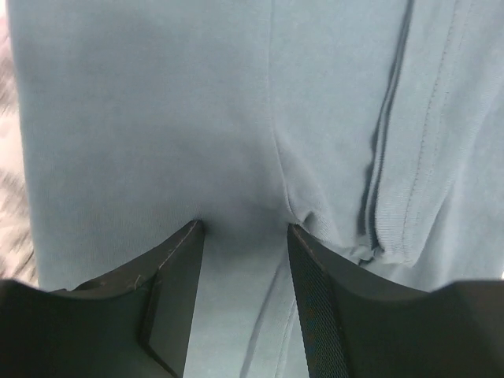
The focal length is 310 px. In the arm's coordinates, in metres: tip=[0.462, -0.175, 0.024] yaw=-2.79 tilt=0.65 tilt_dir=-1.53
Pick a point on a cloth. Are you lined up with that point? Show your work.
Cloth: pixel (342, 120)
Going straight down, the gripper lands at: (239, 223)
Offset right in the image ~ 0.052 m
Offset up in the image ~ 0.051 m
Image right, in the arm's axes = (cos(yaw), sin(yaw)) = (cos(-2.79), sin(-2.79)) = (-0.939, -0.344)
Image up, in the arm's axes = (-sin(yaw), cos(yaw)) = (0.344, -0.939)
Move = offset right * image right + offset up * image up = 0.052 * (-0.939, -0.344) + 0.051 * (0.344, -0.939) = (-0.031, -0.066) m
Goal = tip + move = (0.462, -0.175) + (-0.031, -0.066) = (0.431, -0.241) m
Length of the move = sqrt((-0.031)**2 + (-0.066)**2) = 0.073 m
Lined up (within 0.02 m)? 0.073 >= 0.02, so no
